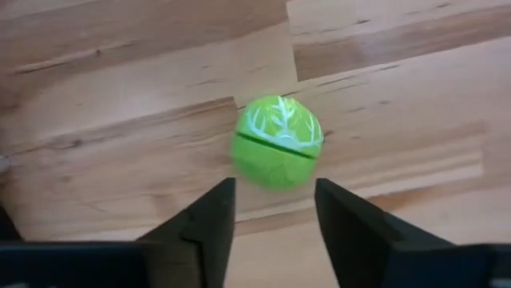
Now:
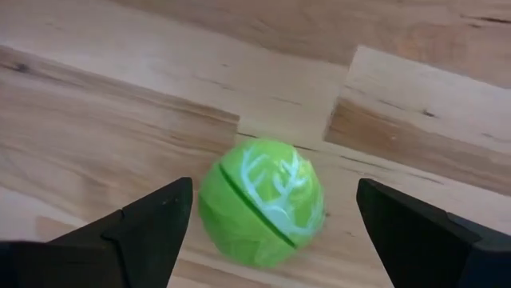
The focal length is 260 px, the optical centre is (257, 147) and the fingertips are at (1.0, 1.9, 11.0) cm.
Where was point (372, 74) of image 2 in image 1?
[307, 16]
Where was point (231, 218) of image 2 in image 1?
[258, 159]
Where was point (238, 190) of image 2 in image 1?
[254, 138]
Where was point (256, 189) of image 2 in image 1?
[265, 131]
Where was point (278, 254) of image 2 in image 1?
[303, 167]
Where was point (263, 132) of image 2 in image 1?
[254, 98]
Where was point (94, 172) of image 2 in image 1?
[157, 189]
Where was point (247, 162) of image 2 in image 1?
[251, 119]
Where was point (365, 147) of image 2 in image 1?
[331, 70]
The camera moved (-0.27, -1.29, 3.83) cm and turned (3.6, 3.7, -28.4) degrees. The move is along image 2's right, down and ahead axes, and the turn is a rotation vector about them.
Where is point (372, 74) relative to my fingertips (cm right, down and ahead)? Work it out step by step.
Match in image 1: (307, 16)
Lens distortion: small
Corrected for the turn = (307, 16) rotated by (-3.6, -3.7, 28.4) degrees = (339, 71)
Shift in x = 339 − 372 = -33 px
Pixels from centre = 339 − 257 = 82 px
Depth = (focal length × move right − pixels from centre × move ahead) ÷ shift = (260 × (-0.27) − 82 × 3.83) ÷ (-33) = (-70.2 − 314.06) ÷ (-33) = -384.26 ÷ (-33) = 11.6 cm
Right of the camera = (x − centre x) × depth ÷ focal length = (372 − 257) × 11.6 ÷ 260 = 5.1 cm
Down from the camera = (y − centre y) × depth ÷ focal length = (74 − 147) × 11.6 ÷ 260 = -3.3 cm
Offset = (right, down, depth) − fingertips = (5.1, -3.3, 11.6) − (1.0, 1.9, 11.0) = (4.1, -5.2, 0.6) cm
Between the fingers? no
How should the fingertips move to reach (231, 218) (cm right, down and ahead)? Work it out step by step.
Match in image 1: (258, 159)
Lens distortion: small
Corrected for the turn = (258, 159) rotated by (-3.6, -3.7, 28.4) degrees = (232, 170)
Shift in y = 170 − 218 = -48 px
Pixels from centre = 170 − 147 = 23 px
Depth = (focal length × move down − pixels from centre × move ahead) ÷ shift = (260 × (-1.29) − 23 × 3.83) ÷ (-48) = (-335.4 − 88.09) ÷ (-48) = -423.49 ÷ (-48) = 8.8 cm
Right of the camera = (x − centre x) × depth ÷ focal length = (231 − 257) × 8.8 ÷ 260 = -0.9 cm
Down from the camera = (y − centre y) × depth ÷ focal length = (218 − 147) × 8.8 ÷ 260 = 2.4 cm
Offset = (right, down, depth) − fingertips = (-0.9, 2.4, 8.8) − (1.0, 1.9, 11.0) = (-1.9, 0.5, -2.2) cm
Between the fingers? yes
